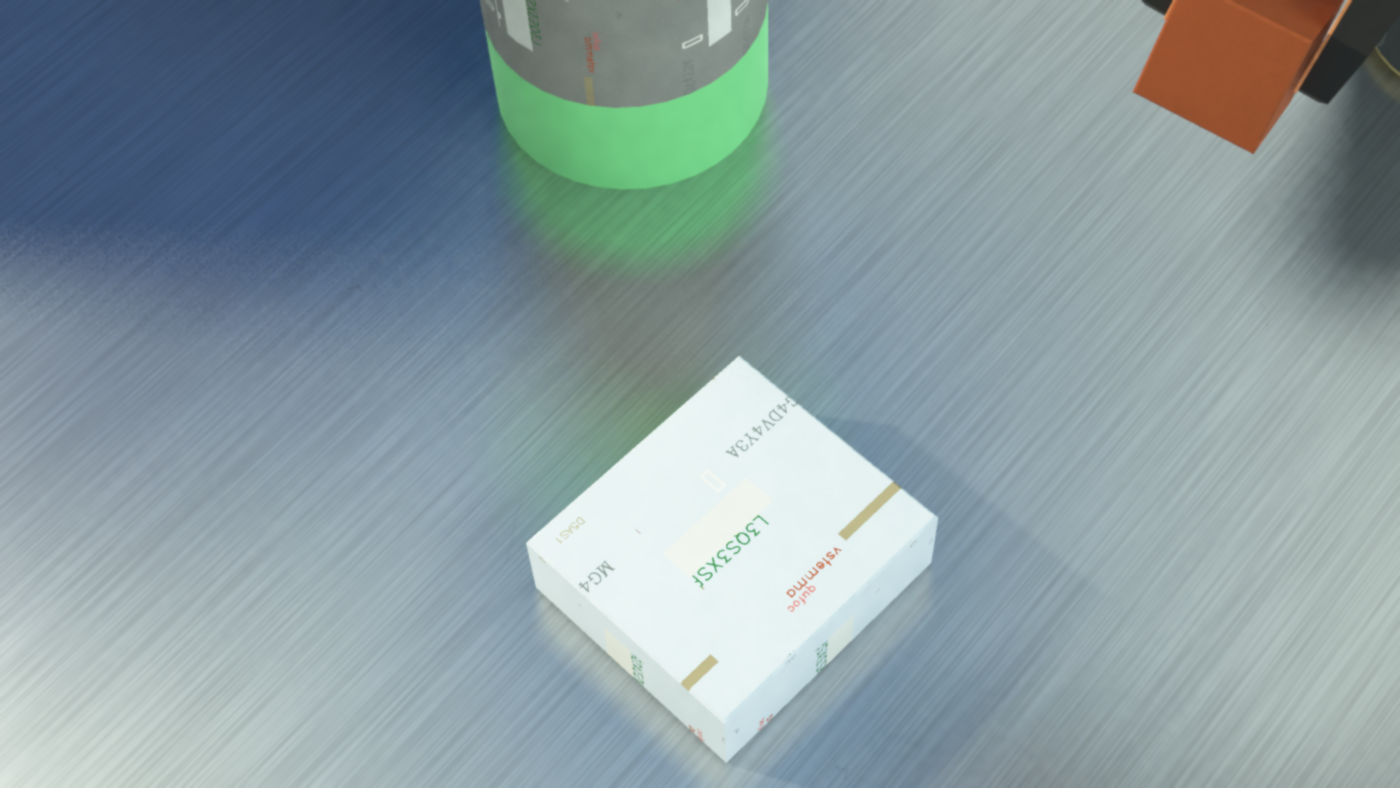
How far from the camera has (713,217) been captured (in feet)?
2.05

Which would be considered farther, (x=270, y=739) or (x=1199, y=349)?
(x=1199, y=349)

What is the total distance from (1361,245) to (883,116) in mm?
152

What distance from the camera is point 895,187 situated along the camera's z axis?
0.63m

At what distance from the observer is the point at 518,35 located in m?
0.59

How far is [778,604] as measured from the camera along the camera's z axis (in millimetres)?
526

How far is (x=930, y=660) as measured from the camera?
54.8 centimetres

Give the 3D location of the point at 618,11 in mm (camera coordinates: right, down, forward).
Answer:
(-23, -106, 563)

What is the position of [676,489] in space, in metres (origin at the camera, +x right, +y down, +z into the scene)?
(-0.006, 0.026, 0.544)

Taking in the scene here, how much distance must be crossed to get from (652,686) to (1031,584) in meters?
0.11

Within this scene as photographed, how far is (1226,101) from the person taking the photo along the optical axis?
14.36 inches

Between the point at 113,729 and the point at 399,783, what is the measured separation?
80mm

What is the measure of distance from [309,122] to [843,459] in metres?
0.22

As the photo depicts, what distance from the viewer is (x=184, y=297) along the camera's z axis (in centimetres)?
61.6

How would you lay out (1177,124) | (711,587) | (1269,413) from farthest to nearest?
(1177,124)
(1269,413)
(711,587)

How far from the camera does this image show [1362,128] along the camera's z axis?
63.7cm

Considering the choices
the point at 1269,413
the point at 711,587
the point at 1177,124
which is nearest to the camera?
the point at 711,587

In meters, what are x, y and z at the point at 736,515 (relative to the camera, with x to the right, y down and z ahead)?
(0.010, 0.032, 0.540)

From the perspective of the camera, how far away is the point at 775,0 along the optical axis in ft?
2.20

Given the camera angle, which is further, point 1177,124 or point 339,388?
point 1177,124

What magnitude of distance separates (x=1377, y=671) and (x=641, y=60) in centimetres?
26.4

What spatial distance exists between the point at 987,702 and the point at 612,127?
0.20 m

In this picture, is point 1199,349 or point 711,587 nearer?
point 711,587
